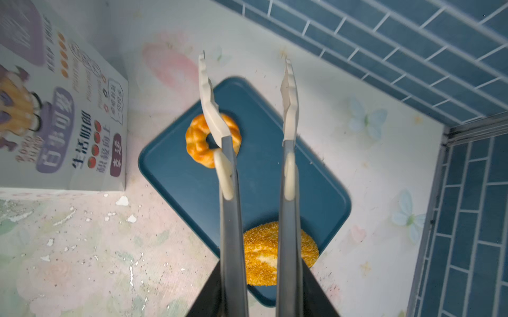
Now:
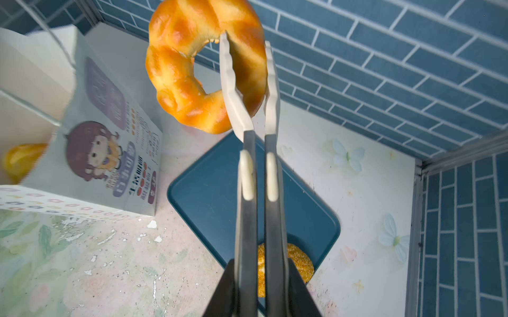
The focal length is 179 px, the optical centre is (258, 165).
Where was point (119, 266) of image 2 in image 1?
[84, 251]
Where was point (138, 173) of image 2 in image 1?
[85, 138]
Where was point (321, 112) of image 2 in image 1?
[338, 60]
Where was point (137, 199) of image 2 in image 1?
[91, 173]
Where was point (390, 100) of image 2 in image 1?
[439, 43]
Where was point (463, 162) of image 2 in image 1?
[504, 131]
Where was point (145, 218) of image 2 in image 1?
[111, 193]
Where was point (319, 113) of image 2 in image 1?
[335, 62]
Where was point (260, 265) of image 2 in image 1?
[257, 253]
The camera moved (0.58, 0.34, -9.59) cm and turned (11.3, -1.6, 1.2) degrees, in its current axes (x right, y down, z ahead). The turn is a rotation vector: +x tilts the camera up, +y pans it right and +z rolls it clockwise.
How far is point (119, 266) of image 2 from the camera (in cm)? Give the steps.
Same point in image 1: (84, 251)
Lens distortion: small, but non-square pixels can throw off triangulation
Estimated depth ≈ 38.7 cm
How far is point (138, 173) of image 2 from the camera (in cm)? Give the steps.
Same point in image 1: (85, 138)
Lens distortion: small
With the camera's turn undone = (85, 138) rotated by (-11.3, 1.6, -1.2) degrees = (96, 177)
Parallax in x = 96 − 138 = -42 px
Pixels from centre = 96 − 258 = -162 px
Depth = (focal length × move right − pixels from centre × move ahead) / parallax = (179 × 0.58 − (-162) × (-9.59)) / (-42) = (103.82 − 1553.58) / (-42) = -1449.76 / (-42) = 34.5 cm
